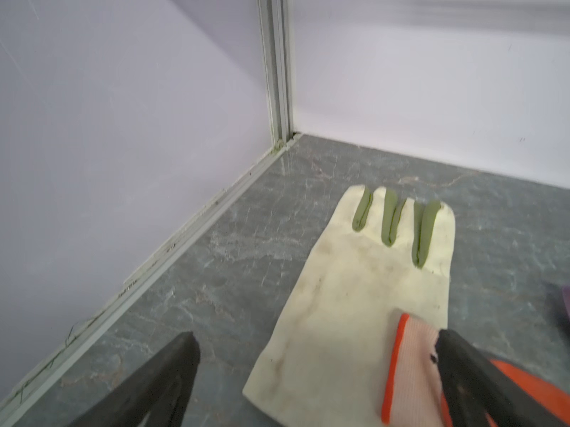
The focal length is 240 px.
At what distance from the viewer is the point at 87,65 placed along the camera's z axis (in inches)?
8.38

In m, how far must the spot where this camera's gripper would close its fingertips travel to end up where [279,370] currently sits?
0.099

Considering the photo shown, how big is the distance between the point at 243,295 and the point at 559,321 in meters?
0.277

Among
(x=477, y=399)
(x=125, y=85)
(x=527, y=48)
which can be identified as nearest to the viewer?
(x=477, y=399)

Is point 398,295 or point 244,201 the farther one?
point 244,201

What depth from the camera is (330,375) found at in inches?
6.64

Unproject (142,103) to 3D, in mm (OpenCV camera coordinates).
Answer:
(-140, -103, 257)

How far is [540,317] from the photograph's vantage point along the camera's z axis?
7.21 inches

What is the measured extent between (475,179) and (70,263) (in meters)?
0.485

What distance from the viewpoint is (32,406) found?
0.634 ft

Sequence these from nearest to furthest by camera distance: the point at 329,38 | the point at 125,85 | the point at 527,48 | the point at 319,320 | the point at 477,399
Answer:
the point at 477,399 → the point at 319,320 → the point at 125,85 → the point at 527,48 → the point at 329,38

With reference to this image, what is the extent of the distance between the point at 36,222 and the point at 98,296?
8.4cm

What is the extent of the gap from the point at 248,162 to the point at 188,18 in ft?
0.632

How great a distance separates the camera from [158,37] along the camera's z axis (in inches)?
10.08

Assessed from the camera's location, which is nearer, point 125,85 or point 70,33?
point 70,33

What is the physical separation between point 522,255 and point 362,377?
217 millimetres

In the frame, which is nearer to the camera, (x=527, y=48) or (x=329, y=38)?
(x=527, y=48)

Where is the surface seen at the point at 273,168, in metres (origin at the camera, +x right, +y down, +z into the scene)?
(-0.016, -0.068, 0.390)

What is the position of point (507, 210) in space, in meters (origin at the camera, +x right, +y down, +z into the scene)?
(0.283, -0.004, 0.275)

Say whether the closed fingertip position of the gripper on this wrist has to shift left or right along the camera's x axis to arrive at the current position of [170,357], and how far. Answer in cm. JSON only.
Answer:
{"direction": "left", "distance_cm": 4.7}

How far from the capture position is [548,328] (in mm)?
177

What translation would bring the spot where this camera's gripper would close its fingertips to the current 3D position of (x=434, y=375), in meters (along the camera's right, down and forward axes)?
(0.090, 0.052, 0.058)

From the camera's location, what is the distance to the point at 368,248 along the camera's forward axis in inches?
9.42

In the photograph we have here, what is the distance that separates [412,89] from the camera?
358mm

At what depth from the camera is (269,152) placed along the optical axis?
1.545 feet

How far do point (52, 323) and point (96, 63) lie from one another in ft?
0.683

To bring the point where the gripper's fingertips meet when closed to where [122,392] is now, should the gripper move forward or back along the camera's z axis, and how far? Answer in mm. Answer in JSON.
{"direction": "back", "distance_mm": 24}
